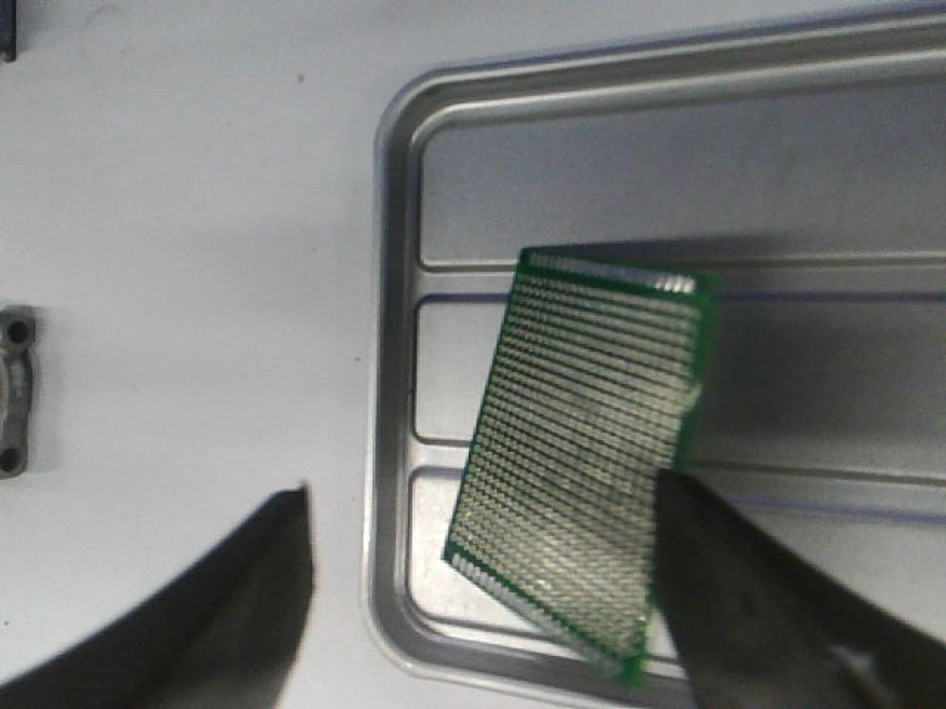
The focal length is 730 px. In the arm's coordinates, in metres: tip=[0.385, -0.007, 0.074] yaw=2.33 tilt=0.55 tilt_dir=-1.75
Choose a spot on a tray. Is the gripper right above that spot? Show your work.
Tray: pixel (773, 161)
Spot straight below the gripper: (553, 499)
Offset right in the picture ≈ 0.047 m
Offset up in the picture ≈ 0.073 m
Picture right, in the arm's axes = (cos(yaw), sin(yaw)) = (cos(2.33), sin(2.33)) = (-0.688, 0.725)
Picture up, in the arm's axes = (-sin(yaw), cos(yaw)) = (-0.725, -0.688)
Move = offset right * picture right + offset up * picture up = 0.047 * (-0.688, 0.725) + 0.073 * (-0.725, -0.688) = (-0.085, -0.016) m
Target = tip + move = (0.385, -0.007) + (-0.085, -0.016) = (0.300, -0.023) m
Distance to move = sqrt((-0.085)^2 + (-0.016)^2) = 0.086 m
Lined up (within 0.02 m)? 0.086 >= 0.02, so no
